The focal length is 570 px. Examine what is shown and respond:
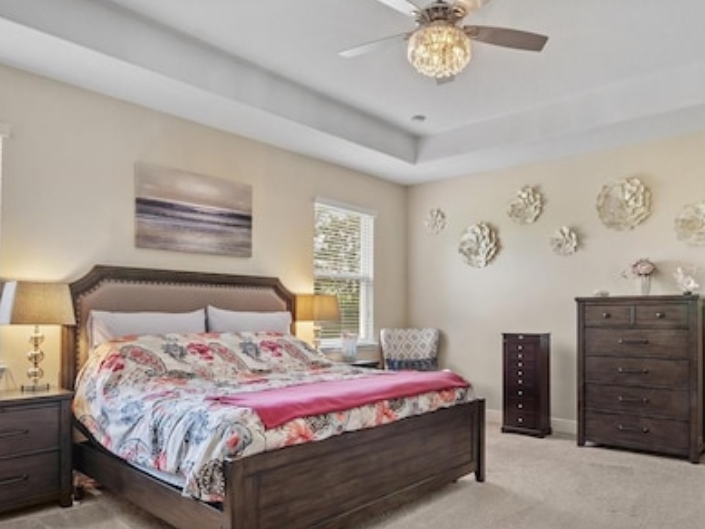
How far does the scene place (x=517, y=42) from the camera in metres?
2.96

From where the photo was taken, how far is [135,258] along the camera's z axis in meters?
4.55

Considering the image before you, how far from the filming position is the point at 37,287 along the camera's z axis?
367 centimetres

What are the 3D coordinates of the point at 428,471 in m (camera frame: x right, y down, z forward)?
(0.48, 1.28, 3.48)

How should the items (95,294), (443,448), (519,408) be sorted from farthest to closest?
(519,408)
(95,294)
(443,448)

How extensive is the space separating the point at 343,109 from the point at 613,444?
12.1 feet

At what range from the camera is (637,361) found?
4.51m

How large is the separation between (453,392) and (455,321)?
272 centimetres

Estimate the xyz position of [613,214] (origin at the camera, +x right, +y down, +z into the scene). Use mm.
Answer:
(2440, -465, 5161)

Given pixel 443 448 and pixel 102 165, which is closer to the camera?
pixel 443 448

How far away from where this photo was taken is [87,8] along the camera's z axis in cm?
357

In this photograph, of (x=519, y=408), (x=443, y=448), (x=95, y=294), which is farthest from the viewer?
(x=519, y=408)

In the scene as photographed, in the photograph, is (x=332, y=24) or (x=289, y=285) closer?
(x=332, y=24)

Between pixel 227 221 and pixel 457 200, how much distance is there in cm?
265

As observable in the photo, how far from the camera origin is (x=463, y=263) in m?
6.32

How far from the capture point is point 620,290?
200 inches

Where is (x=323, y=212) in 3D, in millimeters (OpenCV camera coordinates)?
(-279, -530, 6014)

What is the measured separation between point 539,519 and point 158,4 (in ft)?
12.2

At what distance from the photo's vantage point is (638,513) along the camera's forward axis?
3158 mm

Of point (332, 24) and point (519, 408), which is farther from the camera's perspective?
point (519, 408)

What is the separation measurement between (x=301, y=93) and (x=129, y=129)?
1334 millimetres

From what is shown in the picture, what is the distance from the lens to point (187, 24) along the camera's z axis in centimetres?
380

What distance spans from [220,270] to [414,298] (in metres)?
2.56
